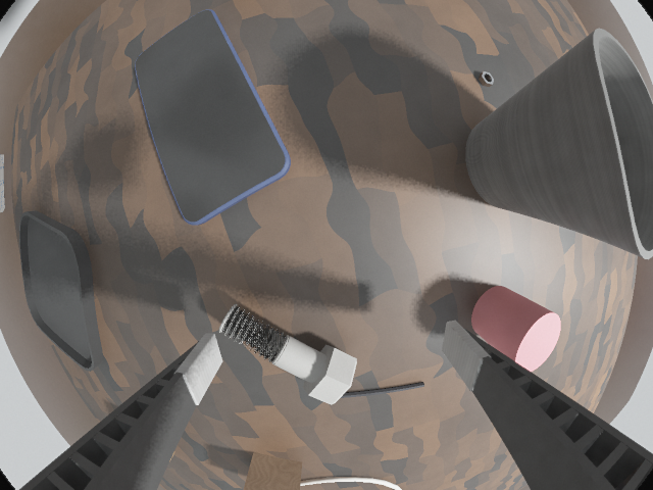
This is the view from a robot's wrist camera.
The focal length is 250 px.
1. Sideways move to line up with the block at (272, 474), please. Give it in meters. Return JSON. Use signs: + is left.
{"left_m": 0.050}
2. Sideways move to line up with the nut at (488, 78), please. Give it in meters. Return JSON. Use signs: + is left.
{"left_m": -0.109}
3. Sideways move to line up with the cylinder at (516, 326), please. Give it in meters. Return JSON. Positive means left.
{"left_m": -0.100}
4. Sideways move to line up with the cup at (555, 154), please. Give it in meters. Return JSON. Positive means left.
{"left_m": -0.075}
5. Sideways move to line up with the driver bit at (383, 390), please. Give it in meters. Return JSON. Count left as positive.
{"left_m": -0.038}
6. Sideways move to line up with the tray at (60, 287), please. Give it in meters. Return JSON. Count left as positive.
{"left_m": 0.269}
